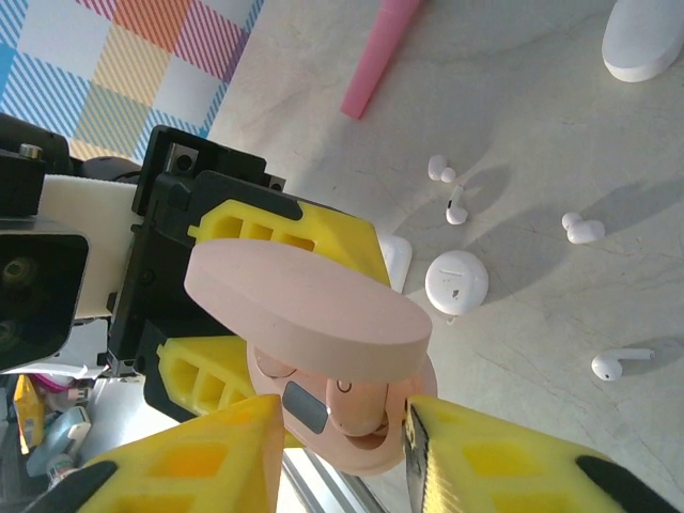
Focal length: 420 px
Q1. If the gripper moves 100 millimetres in the direction it points, is it still short of the round white case @ (459,280), or not?
A1. Yes

Q2. Tell me if the round white case @ (459,280) is further right than the fingers.
A2. Yes

